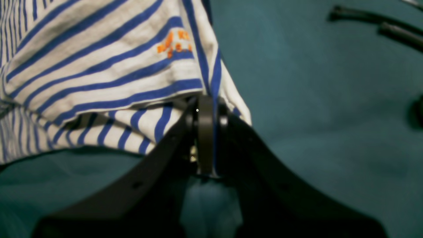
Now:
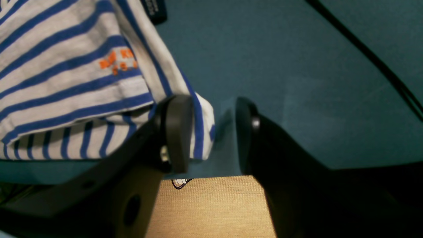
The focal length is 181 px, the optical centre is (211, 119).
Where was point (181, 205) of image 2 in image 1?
out of view
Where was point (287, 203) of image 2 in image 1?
on the gripper
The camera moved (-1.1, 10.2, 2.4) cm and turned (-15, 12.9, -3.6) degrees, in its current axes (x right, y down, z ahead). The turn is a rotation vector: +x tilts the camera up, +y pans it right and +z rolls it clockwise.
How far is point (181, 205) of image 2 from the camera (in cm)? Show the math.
Same point in image 1: out of view, so can't triangulate
Depth by eye ≈ 106.0 cm
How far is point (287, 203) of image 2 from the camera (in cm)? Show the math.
Same point in image 1: it moves with the camera, so can't triangulate
Depth by eye ≈ 6.8 cm
